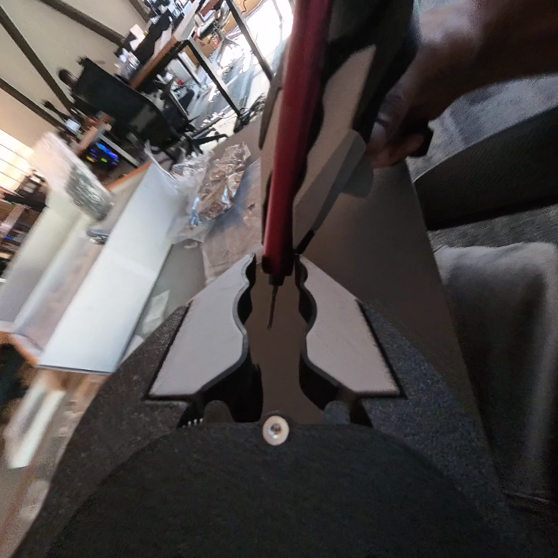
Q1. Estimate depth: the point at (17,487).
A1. 14.4 inches

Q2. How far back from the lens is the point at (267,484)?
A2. 1.7 inches

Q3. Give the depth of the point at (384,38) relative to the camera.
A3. 4.2 inches

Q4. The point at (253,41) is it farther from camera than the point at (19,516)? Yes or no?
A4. Yes

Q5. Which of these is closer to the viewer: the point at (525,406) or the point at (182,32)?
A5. The point at (525,406)

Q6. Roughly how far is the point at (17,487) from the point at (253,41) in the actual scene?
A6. 104.8 inches

